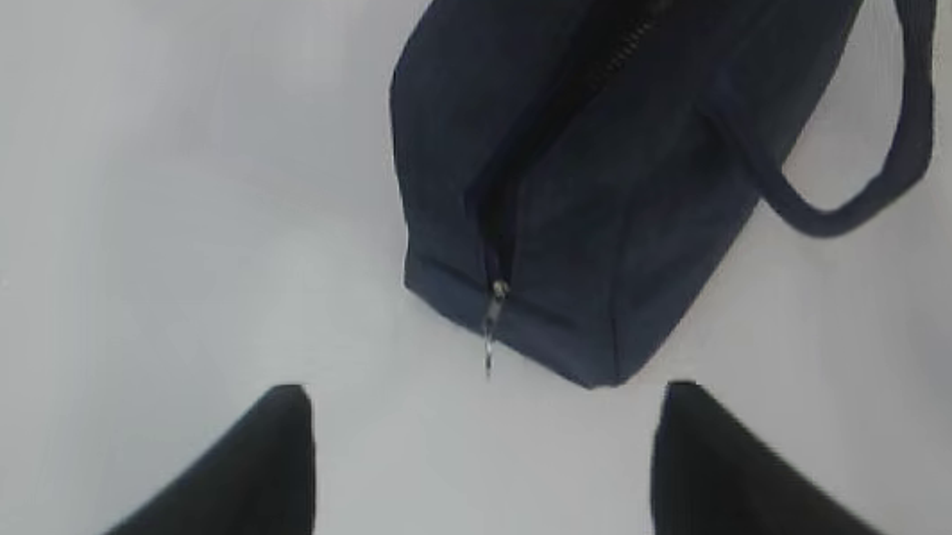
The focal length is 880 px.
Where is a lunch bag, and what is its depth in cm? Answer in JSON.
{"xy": [620, 61], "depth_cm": 31.5}
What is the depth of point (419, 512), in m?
0.41
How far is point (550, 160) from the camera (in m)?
0.30
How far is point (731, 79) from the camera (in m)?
0.29
